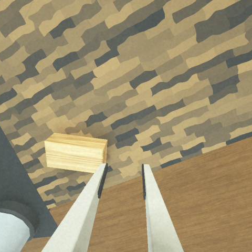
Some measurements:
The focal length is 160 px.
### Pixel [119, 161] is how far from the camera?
24.2 centimeters.

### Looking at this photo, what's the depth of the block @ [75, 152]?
20.9 centimeters.

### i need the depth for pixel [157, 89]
19.7 centimeters.

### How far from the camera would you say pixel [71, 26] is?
18.0 centimeters.

